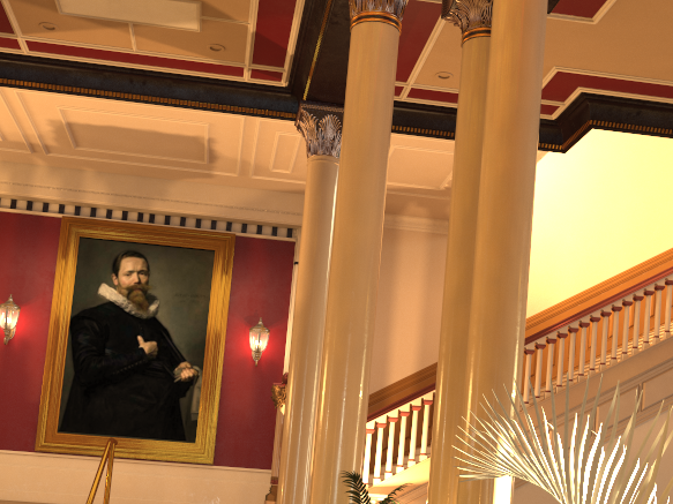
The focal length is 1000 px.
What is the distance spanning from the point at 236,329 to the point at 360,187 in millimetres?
8140

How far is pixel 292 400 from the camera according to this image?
9928 millimetres

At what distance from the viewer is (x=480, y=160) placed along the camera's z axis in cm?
726

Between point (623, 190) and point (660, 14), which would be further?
point (623, 190)

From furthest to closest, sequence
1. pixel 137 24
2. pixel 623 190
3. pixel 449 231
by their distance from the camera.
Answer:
pixel 623 190 → pixel 137 24 → pixel 449 231

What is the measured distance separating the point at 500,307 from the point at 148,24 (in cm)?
513

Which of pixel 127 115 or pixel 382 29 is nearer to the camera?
pixel 382 29

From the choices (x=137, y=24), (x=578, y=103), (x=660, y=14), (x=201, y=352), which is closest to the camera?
(x=660, y=14)

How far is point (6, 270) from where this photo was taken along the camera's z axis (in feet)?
48.2

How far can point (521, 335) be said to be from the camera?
6.21 m

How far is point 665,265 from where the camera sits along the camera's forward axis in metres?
16.2

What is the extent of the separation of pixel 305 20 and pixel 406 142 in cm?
356

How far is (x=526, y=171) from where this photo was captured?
6.41 m

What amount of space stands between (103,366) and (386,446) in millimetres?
4389

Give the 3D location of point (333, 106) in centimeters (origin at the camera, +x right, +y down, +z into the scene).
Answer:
(-5, -144, 1044)

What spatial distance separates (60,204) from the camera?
591 inches

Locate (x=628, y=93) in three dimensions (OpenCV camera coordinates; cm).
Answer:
(294, -157, 1042)

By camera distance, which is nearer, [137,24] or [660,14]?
[660,14]

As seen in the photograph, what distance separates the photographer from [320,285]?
10188 millimetres

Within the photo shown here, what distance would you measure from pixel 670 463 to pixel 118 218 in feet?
28.1

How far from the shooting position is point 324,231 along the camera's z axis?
406 inches

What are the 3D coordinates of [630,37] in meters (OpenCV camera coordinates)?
(2.60, -1.88, 9.26)

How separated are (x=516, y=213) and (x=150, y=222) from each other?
9.64 meters
